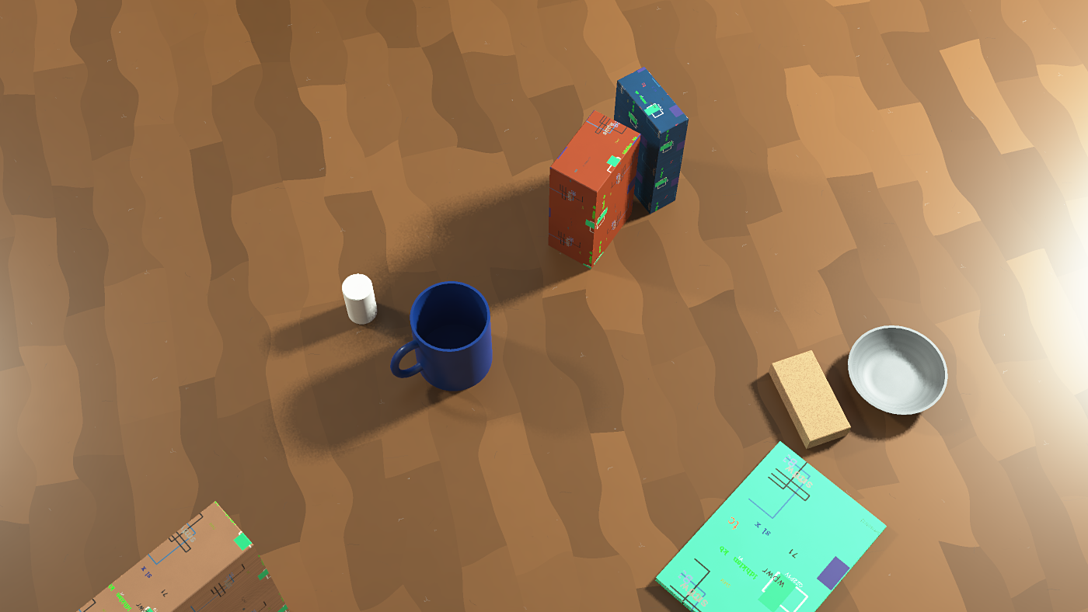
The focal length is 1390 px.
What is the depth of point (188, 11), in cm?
190.5
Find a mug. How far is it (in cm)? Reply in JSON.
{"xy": [448, 328], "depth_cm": 166.8}
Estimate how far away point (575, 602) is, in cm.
151.3
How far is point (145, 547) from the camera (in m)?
1.54
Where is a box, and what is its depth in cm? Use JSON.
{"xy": [809, 399], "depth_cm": 160.5}
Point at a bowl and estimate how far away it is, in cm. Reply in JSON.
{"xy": [897, 370], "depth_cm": 164.6}
